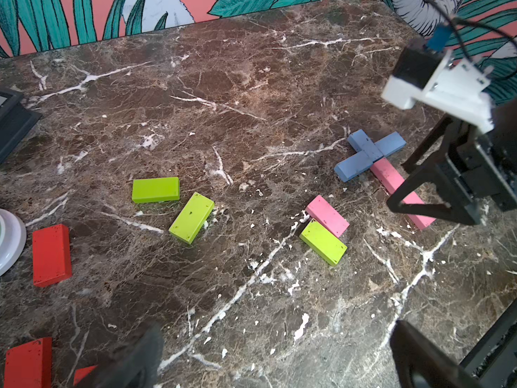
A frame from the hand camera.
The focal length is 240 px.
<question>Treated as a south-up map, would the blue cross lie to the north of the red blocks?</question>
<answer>no</answer>
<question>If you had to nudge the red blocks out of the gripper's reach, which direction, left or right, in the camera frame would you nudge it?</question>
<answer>left</answer>
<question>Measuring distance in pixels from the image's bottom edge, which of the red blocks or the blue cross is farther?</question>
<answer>the blue cross</answer>
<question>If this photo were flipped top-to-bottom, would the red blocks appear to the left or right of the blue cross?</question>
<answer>left</answer>
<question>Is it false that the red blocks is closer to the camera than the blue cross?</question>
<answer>no</answer>
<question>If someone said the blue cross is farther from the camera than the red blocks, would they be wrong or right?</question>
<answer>right</answer>
